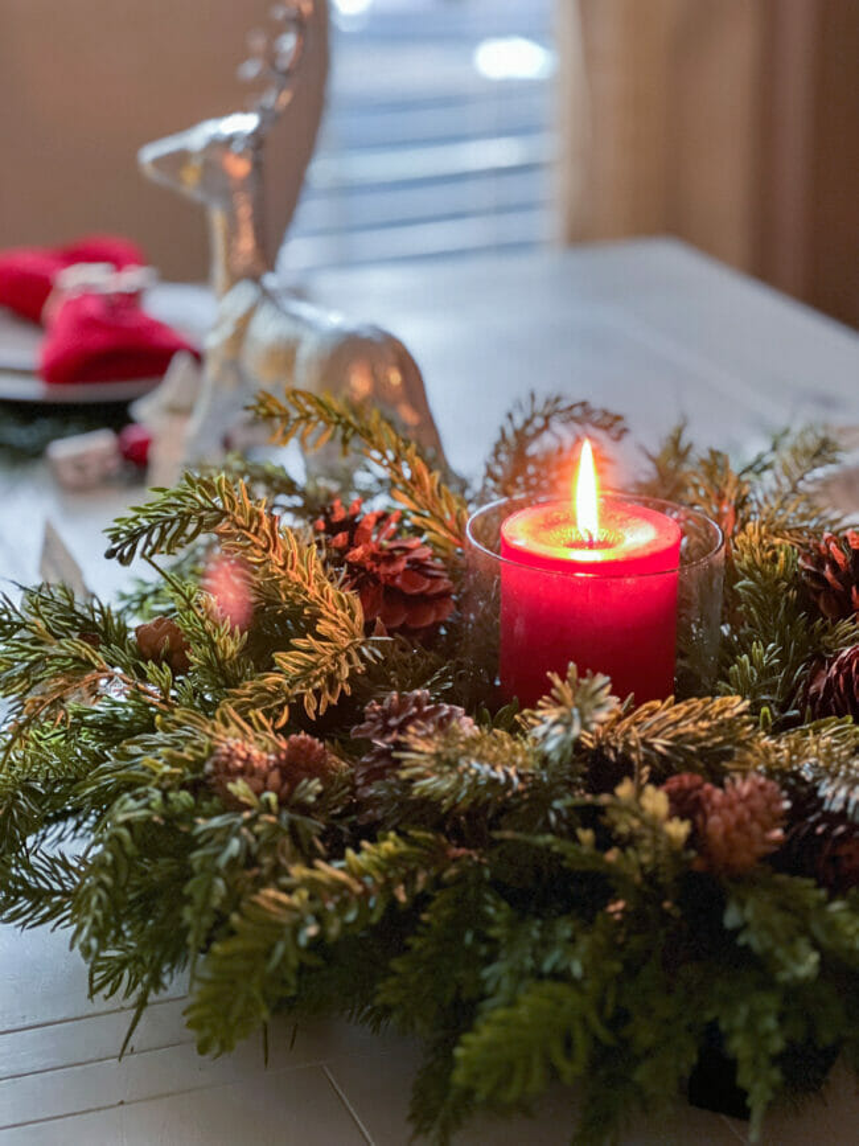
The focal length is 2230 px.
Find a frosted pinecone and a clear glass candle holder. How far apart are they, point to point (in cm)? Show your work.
Frosted pinecone: at (268, 767), depth ≈ 86.2 cm
Clear glass candle holder: at (595, 611), depth ≈ 91.1 cm
Difference in the image plane ≈ 14.3 cm
Depth difference = 91.1 − 86.2 = 4.9 cm
Distance = √(difference in the image plane² + depth difference²) = √(14.3² + 4.9²) = 15.1 cm
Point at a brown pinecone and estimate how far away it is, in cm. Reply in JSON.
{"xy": [387, 569], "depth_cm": 99.6}
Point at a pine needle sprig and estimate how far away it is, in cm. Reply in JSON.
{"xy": [301, 928], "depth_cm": 79.9}
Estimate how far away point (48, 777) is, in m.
0.935
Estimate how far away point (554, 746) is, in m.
0.832
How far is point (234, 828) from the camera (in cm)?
82.8
